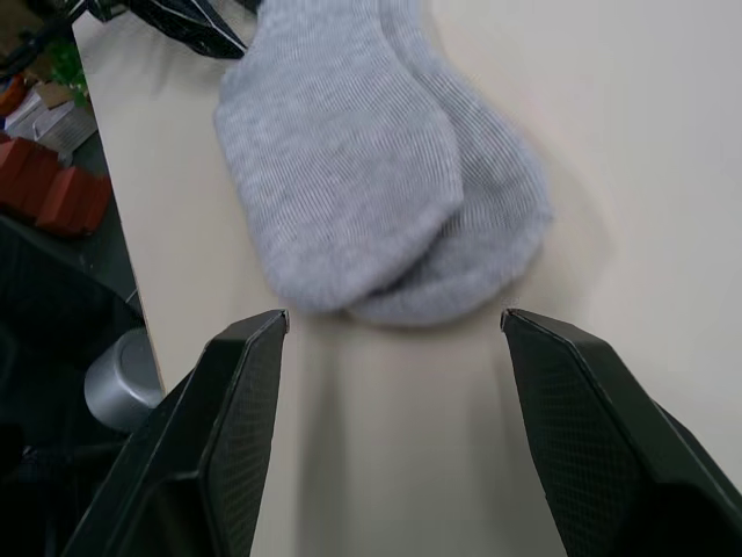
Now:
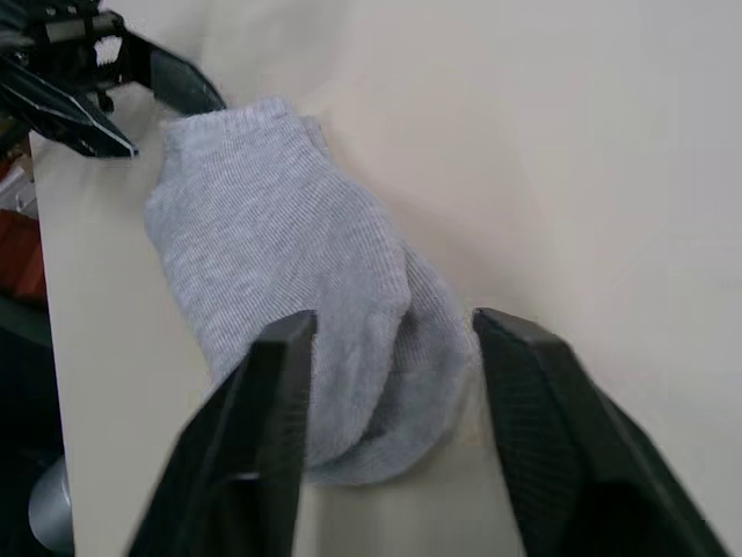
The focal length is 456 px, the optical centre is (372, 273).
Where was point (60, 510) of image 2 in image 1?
[114, 391]
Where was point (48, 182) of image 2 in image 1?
[92, 77]
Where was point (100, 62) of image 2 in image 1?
out of view
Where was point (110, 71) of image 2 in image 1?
out of view
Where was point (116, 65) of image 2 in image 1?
out of view
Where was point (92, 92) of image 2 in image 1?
out of view
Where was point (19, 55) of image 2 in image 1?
out of view
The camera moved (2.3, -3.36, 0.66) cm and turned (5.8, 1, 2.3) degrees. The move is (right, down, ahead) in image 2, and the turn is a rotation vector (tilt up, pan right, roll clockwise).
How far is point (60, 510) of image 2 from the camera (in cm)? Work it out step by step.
In image 1: (114, 391)
Lens distortion: small
With the camera's turn undone = (114, 391) rotated by (-5.8, -1, -2.3) degrees = (101, 454)
Disparity in y = 454 - 510 = -56 px
Pixels from centre = 454 - 273 = 181 px
Depth = (focal length * move down - pixels from centre * move ahead) / disparity = (456 * (-3.36) - 181 * 0.66) / (-56) = (-1532.16 - 119.46) / (-56) = -1651.62 / (-56) = 29.5 cm
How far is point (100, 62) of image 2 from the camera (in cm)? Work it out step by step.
In image 1: out of view, so can't triangulate
Depth by eye: about 24.2 cm
